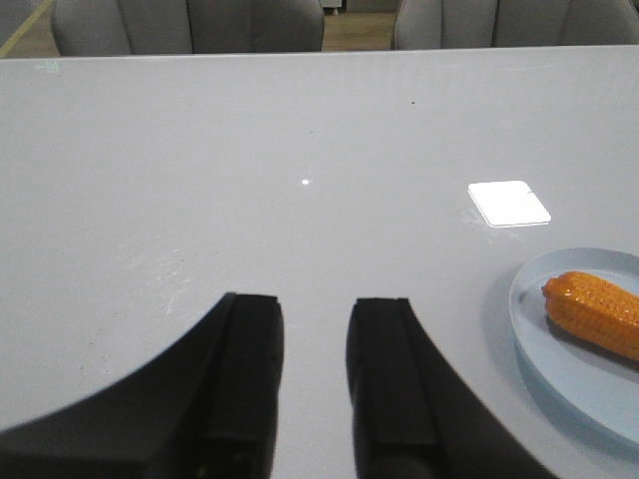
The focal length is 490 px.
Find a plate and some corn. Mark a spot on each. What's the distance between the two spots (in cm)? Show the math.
Plate: pixel (597, 381), depth: about 35.3 cm
Corn: pixel (589, 306), depth: about 35.8 cm
Difference in the image plane: about 5.3 cm
Depth difference = 35.8 - 35.3 = 0.5 cm
Distance = sqrt(difference in the image plane^2 + depth difference^2) = sqrt(5.3^2 + 0.5^2) = 5.3 cm
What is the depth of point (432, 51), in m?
0.827
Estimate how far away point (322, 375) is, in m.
0.352
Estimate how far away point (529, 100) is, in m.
0.701
